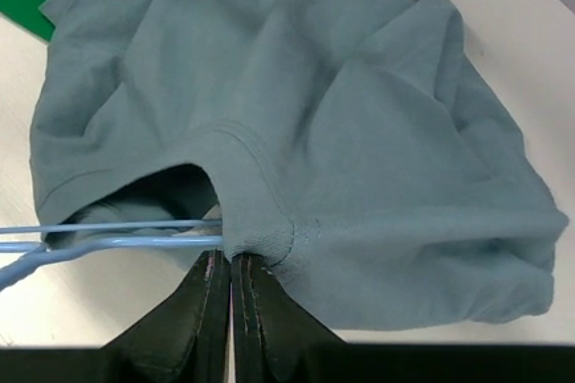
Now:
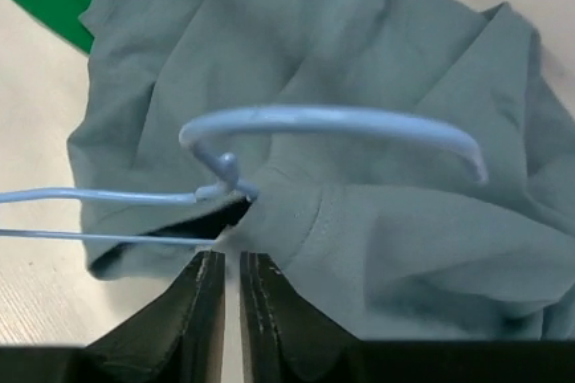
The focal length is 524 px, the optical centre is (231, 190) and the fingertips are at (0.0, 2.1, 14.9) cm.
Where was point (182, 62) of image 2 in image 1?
[143, 46]
